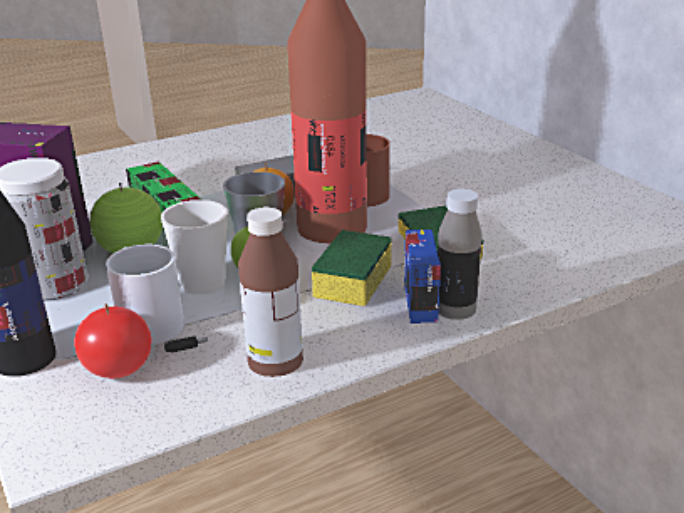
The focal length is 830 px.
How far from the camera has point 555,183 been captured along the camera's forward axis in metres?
1.161

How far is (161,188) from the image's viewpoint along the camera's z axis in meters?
1.065

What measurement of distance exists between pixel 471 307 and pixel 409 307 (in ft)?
0.214

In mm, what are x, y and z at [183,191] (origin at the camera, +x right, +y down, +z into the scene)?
(-200, -81, 1055)

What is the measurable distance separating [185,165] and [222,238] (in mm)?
388

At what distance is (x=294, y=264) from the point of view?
74.2 cm

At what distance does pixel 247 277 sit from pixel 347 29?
0.329 meters

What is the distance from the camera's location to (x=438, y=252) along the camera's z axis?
33.21 inches

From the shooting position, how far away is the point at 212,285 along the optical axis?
0.910 meters

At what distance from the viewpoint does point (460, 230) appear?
2.672 feet

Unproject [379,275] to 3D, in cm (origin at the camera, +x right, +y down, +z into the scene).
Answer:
(4.2, 2.1, 91.4)

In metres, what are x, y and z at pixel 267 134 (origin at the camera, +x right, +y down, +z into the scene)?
(-0.120, -0.196, 1.352)

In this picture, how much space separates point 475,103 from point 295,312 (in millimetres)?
801

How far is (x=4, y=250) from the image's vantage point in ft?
2.390

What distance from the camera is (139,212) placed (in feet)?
3.133

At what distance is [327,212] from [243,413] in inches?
13.00

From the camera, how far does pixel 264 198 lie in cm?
95.1
